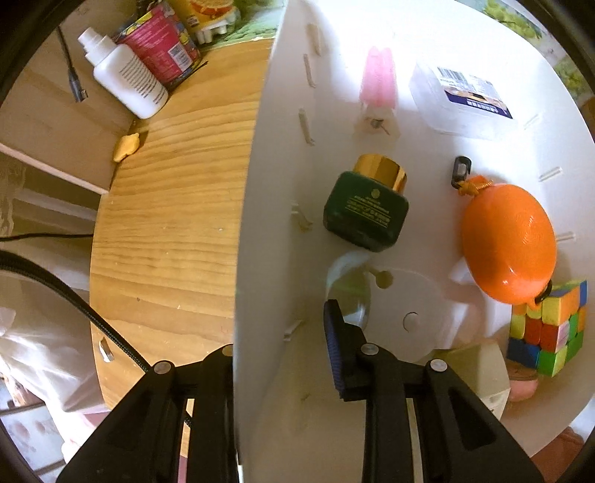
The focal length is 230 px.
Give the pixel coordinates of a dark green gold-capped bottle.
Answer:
[366, 216]

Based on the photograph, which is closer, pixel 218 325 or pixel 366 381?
pixel 366 381

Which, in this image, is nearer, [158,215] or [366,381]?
[366,381]

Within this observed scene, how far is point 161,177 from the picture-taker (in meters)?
0.276

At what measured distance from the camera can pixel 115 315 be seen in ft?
0.841

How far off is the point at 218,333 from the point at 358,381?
20.6 centimetres

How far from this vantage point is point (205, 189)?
0.859 ft

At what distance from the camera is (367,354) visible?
74mm

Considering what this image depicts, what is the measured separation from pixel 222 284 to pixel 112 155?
0.331m

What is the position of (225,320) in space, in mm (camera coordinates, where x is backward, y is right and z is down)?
(-235, -78, 79)

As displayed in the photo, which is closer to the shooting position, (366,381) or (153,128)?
(366,381)

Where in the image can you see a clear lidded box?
[463,100]

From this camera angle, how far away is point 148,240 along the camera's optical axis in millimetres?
263

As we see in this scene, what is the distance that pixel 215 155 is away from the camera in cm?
26.8

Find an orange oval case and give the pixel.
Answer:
(509, 241)

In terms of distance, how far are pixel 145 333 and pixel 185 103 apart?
0.365 metres

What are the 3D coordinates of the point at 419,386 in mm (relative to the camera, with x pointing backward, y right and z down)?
(-60, 42, 48)

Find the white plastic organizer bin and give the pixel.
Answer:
(260,260)

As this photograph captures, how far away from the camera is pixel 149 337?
24.4 centimetres

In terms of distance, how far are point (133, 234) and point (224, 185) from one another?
0.159m

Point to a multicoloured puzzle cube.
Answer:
(547,327)

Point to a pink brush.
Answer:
(377, 79)

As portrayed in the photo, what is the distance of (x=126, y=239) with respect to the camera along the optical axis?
270mm
